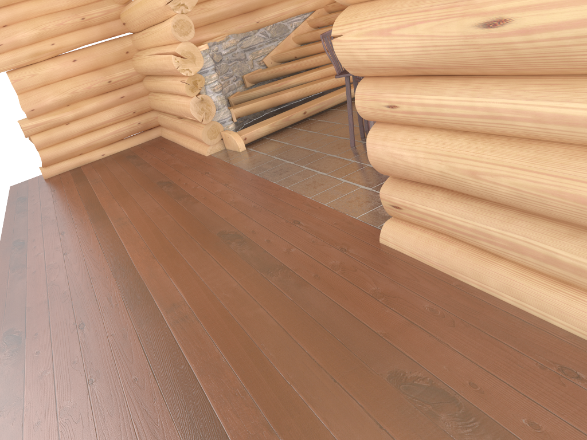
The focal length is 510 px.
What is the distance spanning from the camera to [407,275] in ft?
10.7

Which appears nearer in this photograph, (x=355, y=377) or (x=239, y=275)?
(x=355, y=377)

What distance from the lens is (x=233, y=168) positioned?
6669 mm

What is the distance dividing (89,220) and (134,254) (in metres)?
1.80

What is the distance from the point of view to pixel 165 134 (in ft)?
32.4

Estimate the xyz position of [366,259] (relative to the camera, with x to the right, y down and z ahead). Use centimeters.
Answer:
(52, 28, 360)

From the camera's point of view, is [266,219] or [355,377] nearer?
[355,377]

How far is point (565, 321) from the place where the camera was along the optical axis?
2.45 m

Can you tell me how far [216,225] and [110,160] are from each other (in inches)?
211

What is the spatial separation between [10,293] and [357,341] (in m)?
3.73

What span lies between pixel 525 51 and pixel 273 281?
2247 mm

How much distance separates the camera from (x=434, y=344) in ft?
8.63

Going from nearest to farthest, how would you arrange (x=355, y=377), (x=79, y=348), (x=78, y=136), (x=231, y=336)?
1. (x=355, y=377)
2. (x=231, y=336)
3. (x=79, y=348)
4. (x=78, y=136)

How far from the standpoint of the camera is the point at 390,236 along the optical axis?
144 inches

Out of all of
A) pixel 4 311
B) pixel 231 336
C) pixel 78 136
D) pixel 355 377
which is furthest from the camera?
pixel 78 136

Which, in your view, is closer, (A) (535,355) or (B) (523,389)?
(B) (523,389)

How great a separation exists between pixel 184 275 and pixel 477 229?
2.37 m

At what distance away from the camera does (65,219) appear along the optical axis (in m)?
6.72

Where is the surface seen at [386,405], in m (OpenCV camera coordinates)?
(0.43, 0.86, 2.35)

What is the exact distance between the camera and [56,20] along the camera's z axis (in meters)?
8.93

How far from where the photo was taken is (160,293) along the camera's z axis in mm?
4023

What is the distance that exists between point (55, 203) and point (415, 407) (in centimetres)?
684

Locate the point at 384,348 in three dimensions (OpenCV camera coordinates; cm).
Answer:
(48, 68, 271)
